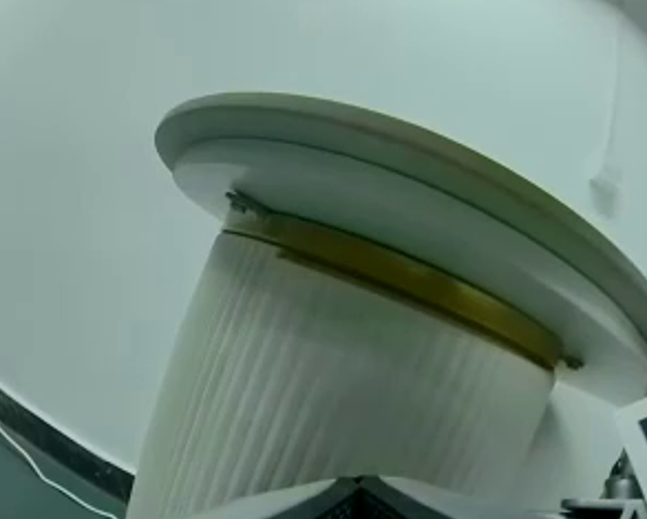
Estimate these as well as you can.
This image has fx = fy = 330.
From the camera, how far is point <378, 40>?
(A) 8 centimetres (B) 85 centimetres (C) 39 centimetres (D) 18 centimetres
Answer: (B)
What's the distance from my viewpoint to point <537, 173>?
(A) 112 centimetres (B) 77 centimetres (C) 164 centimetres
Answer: (B)
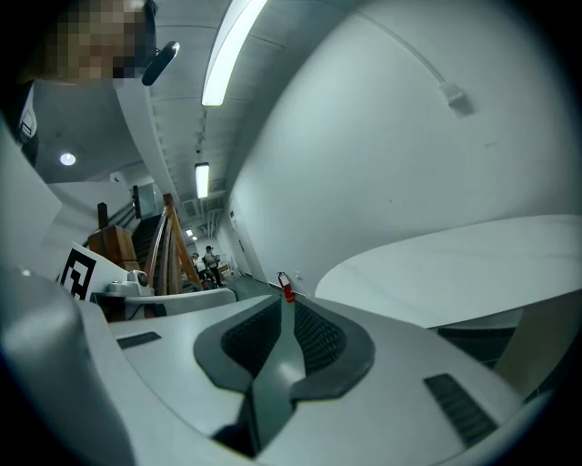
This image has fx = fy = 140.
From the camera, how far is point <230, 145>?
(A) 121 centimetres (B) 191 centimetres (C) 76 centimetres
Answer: (B)
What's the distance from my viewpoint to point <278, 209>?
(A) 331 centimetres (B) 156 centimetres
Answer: (B)
